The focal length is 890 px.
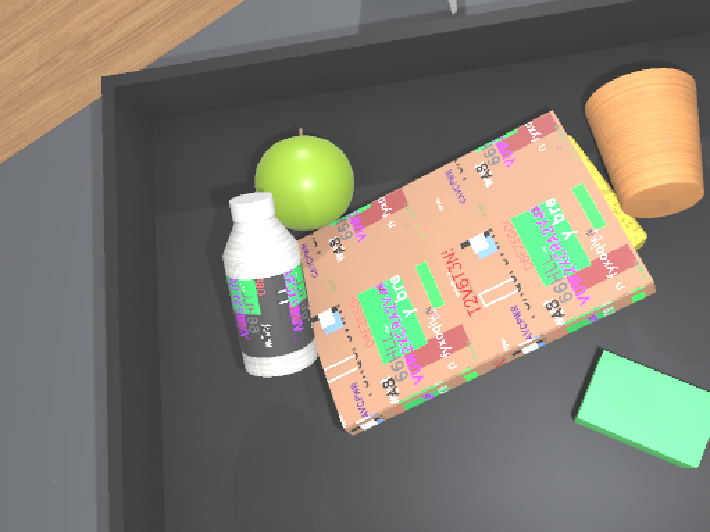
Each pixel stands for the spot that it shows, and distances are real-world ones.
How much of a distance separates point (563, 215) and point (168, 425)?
351mm

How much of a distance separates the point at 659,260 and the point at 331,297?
0.251 m

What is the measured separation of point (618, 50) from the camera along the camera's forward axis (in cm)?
71.1

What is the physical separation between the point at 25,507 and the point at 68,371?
114 millimetres

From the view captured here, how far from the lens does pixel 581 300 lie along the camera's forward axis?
0.594 meters

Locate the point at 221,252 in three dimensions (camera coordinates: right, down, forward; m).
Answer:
(-0.111, -0.012, 0.742)

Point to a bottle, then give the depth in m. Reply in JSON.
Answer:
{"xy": [267, 289], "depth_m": 0.608}

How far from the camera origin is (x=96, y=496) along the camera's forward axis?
720 mm

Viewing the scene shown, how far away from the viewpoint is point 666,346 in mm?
654

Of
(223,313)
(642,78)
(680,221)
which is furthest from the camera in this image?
(223,313)

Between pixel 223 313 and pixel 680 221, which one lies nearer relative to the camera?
pixel 680 221

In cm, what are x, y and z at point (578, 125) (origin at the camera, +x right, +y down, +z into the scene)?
(17.9, -11.2, 70.5)

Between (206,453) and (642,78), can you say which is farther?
(206,453)

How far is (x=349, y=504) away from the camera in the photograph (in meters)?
0.675

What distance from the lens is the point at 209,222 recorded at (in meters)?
0.750

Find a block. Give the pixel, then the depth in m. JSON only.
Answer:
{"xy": [649, 410], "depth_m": 0.589}

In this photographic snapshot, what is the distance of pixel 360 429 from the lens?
0.629 meters

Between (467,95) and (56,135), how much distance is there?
0.367m

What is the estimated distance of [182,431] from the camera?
0.714 metres
